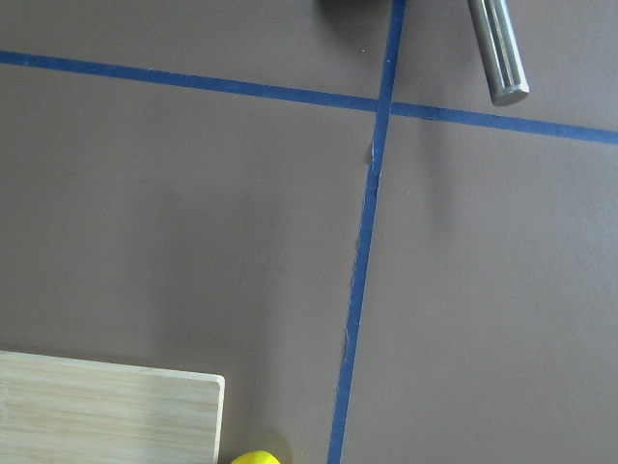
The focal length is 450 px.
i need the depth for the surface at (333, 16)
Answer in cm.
I'd say 35.9 centimeters.
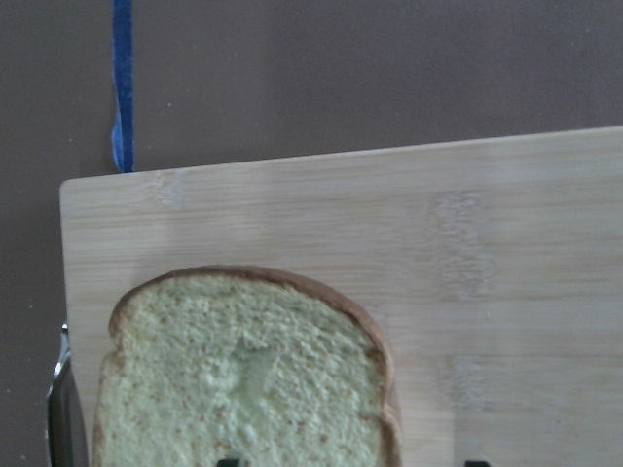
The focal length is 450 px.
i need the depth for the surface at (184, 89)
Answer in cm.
I'd say 19.9 centimeters.
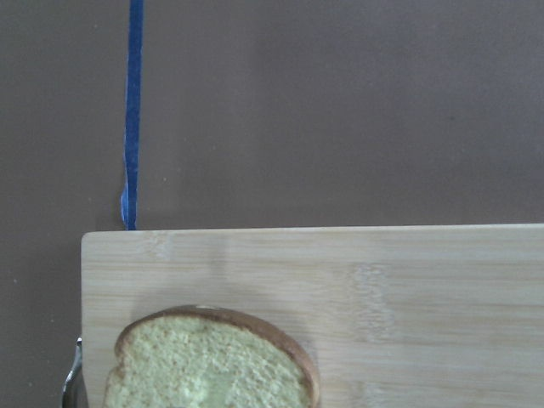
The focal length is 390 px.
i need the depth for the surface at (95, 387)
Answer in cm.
I'd say 22.6 centimeters.
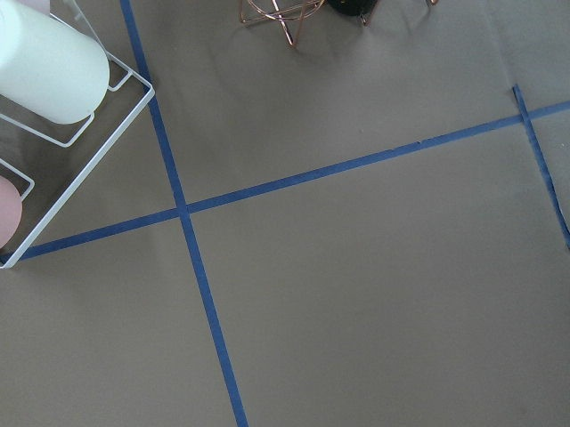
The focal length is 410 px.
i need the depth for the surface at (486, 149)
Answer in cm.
I'd say 47.0 centimeters.
